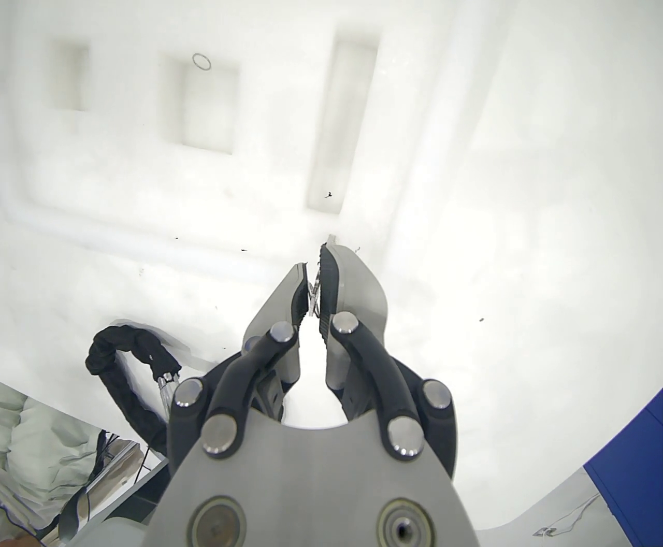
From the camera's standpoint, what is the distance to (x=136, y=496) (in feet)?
1.706

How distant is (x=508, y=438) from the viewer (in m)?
0.259

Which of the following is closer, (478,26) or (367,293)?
(367,293)

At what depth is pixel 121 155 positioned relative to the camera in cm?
15.6

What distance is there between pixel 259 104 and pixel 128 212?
119 millimetres

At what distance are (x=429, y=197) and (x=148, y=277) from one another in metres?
0.252

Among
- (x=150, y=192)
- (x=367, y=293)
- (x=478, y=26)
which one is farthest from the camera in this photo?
(x=150, y=192)

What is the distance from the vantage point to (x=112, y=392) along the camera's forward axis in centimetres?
26.4

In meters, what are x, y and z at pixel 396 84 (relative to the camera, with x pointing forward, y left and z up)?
(0.133, -0.040, 0.097)

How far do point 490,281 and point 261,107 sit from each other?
0.208 metres

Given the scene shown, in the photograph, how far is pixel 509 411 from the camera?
24.4cm

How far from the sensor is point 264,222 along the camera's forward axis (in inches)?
6.55

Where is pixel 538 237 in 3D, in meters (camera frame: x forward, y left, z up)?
(0.179, -0.163, 0.018)

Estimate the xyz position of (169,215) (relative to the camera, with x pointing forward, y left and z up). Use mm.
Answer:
(169, 106, 32)

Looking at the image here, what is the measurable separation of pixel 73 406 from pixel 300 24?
1.684 ft

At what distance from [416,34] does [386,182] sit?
3.07 inches

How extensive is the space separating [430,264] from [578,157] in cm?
12.5

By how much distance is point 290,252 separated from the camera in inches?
6.83

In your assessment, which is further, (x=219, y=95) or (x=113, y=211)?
(x=113, y=211)

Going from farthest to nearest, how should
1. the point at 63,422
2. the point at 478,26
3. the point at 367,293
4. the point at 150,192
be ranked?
the point at 63,422 → the point at 150,192 → the point at 478,26 → the point at 367,293

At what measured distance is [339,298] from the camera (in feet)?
0.315

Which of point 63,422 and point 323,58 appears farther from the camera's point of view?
point 63,422

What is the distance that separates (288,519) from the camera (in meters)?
0.045
